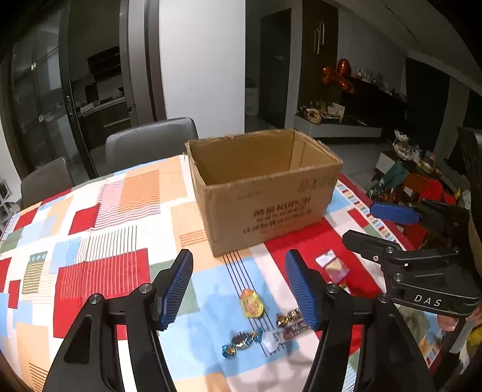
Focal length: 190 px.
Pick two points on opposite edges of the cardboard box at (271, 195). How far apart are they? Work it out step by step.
Actual size ~ 20.1 cm
Edges: (260, 131), (279, 235)
Size in pixels = sqrt((279 - 260)**2 + (235 - 131)**2) = 106 px
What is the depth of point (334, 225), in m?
0.363
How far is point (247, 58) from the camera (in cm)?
266.3
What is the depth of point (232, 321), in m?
0.229
